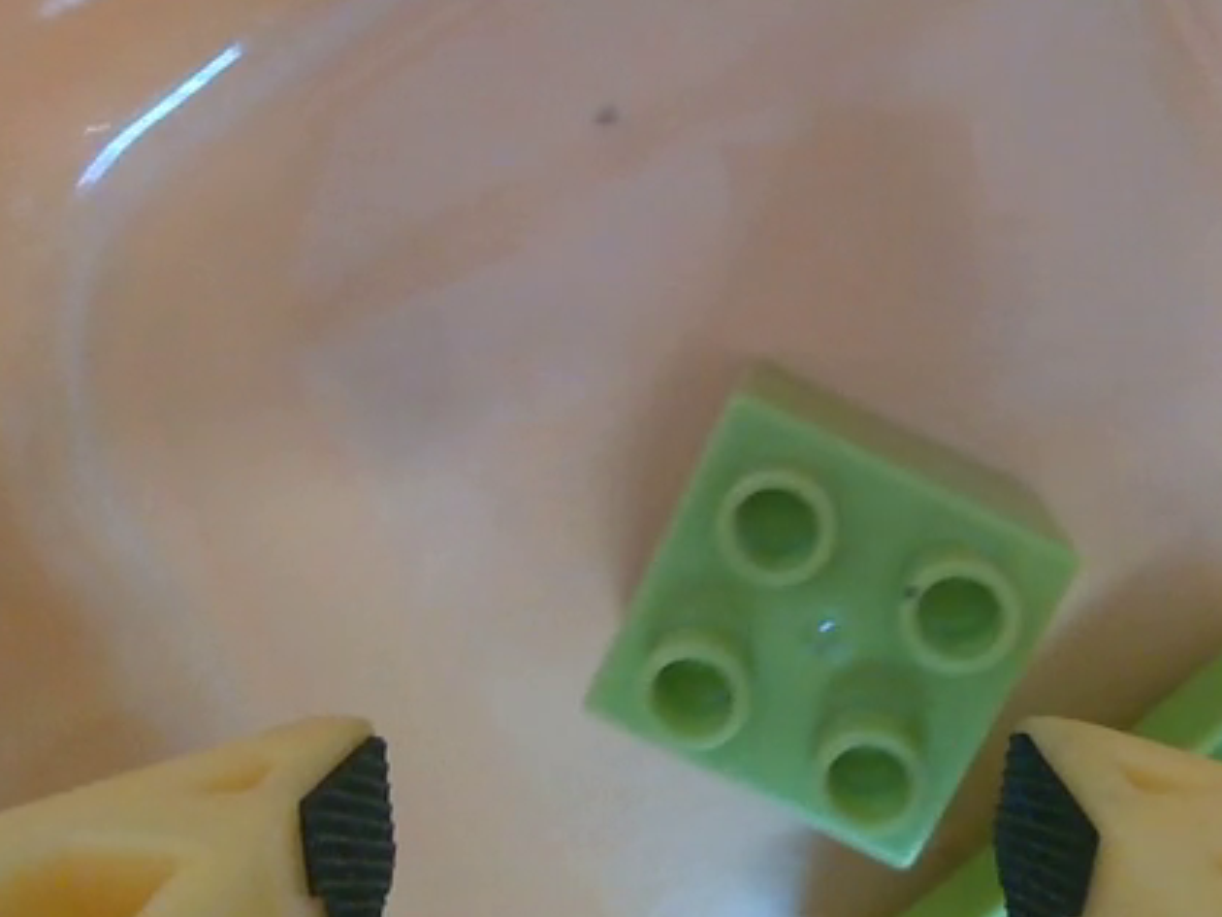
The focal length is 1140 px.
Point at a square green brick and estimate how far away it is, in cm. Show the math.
Position in the image: (842, 606)
Edge pixels: (671, 528), (1002, 699)
Size in the image = √((1002 - 671)² + (699 - 528)²) = 373 px
Physical size ≈ 3.1 cm
Depth = focal length · physical size / size in the image = 1140 · 3.1 / 373 = 9.5 cm
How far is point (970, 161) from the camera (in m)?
0.106
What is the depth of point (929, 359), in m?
0.109
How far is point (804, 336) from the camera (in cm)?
11.1
